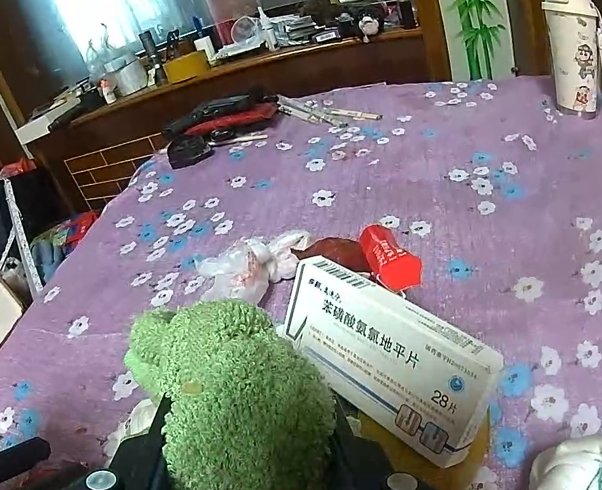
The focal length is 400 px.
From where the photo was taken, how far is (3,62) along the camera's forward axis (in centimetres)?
95.9

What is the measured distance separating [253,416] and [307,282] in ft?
0.37

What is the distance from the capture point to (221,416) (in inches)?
3.40

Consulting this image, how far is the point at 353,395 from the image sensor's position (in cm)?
17.2

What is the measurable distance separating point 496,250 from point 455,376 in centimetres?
18.9

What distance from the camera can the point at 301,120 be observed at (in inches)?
25.16

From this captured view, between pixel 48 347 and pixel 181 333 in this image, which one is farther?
pixel 48 347

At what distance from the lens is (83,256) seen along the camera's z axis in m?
0.44

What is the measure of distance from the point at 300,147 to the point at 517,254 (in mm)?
334

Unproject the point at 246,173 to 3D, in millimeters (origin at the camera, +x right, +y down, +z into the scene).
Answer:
(-67, -93, 508)

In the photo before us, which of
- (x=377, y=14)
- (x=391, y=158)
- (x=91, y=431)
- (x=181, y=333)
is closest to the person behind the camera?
(x=181, y=333)

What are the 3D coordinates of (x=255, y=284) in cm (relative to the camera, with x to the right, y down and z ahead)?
(-3.2, 2.7, 27.8)

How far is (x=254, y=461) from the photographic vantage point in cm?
8.4

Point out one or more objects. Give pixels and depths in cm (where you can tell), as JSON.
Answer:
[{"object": "green towel", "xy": [242, 412], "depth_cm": 8.8}, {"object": "crumpled white bag", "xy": [248, 267], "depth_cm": 27.5}, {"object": "red wrapper", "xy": [389, 257], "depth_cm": 20.0}, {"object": "paper cup", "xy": [576, 56]}, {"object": "white medicine box", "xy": [393, 359], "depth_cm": 15.7}]

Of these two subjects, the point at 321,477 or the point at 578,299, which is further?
the point at 578,299

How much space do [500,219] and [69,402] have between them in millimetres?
384

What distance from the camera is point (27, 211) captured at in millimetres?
1052

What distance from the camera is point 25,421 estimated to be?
0.796 ft
